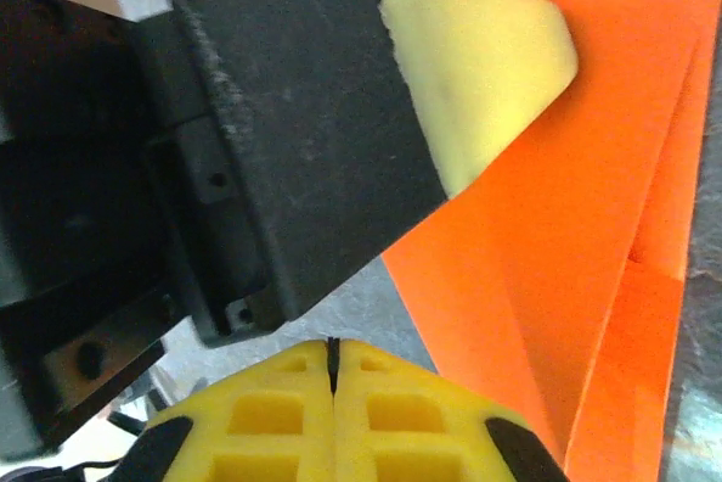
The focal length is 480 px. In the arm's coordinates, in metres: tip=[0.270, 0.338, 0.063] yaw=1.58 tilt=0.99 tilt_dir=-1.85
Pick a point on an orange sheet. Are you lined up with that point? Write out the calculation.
Orange sheet: at (488, 245)
Going straight down, the gripper lands at: (487, 305)
Offset right in the image: about -0.001 m
Offset up in the image: about 0.015 m
Image right, in the arm's axes = (cos(yaw), sin(yaw)) = (cos(1.58), sin(1.58)) = (-0.009, 1.000)
Image up, in the arm's axes = (-sin(yaw), cos(yaw)) = (-1.000, -0.009)
Move = offset right * image right + offset up * image up = -0.001 * (-0.009, 1.000) + 0.015 * (-1.000, -0.009) = (-0.015, -0.001) m
Target = tip + move = (0.270, 0.338) + (-0.015, -0.001) = (0.255, 0.337) m
Distance to move = sqrt((-0.015)^2 + (-0.001)^2) = 0.015 m
Lined up (within 0.02 m)? 0.015 < 0.02, so yes
